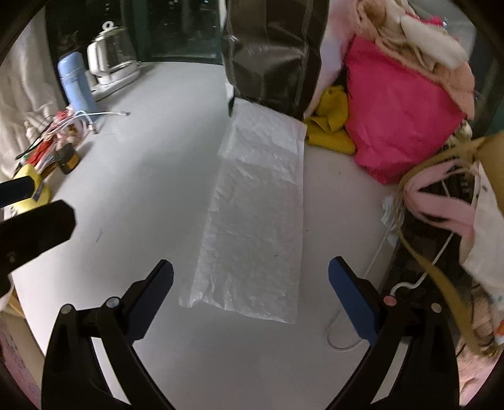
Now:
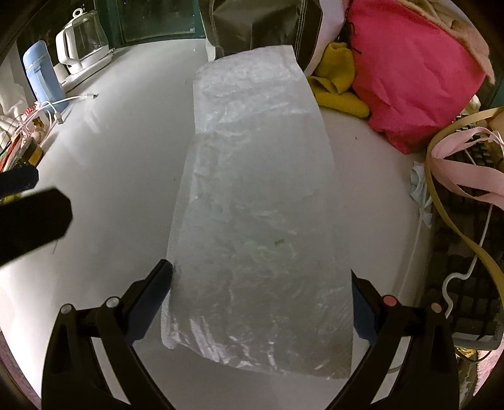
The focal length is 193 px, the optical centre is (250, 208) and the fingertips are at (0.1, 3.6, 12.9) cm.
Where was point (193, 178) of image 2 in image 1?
[215, 197]
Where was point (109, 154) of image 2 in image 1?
[142, 169]
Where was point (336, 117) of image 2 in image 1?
[326, 154]
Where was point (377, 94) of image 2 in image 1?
[360, 136]
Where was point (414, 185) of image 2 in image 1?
[384, 212]
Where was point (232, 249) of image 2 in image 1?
[237, 254]
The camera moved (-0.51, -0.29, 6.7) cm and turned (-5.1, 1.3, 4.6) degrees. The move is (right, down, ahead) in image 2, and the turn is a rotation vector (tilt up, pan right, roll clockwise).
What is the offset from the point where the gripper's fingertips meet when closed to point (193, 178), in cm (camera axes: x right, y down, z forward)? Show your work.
Match in image 1: (215, 197)
Lens distortion: too large to triangulate
Depth by eye ≈ 14.3 cm
Right of the camera ≈ -4.4 cm
Down from the camera ≈ -2.3 cm
Offset = (right, down, depth) - fingertips = (-4.4, -2.3, 14.3) - (0.1, 3.6, 12.9) = (-4.5, -5.9, 1.4) cm
Would the fingertips close on that exact spot? no
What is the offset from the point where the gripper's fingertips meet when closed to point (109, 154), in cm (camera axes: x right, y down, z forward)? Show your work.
Match in image 1: (142, 169)
Lens distortion: too large to triangulate
Depth by eye ≈ 16.3 cm
Right of the camera ≈ -15.3 cm
Down from the camera ≈ -5.9 cm
Offset = (right, down, depth) - fingertips = (-15.3, -5.9, 16.3) - (0.1, 3.6, 12.9) = (-15.4, -9.5, 3.4) cm
Would the fingertips close on that exact spot? no
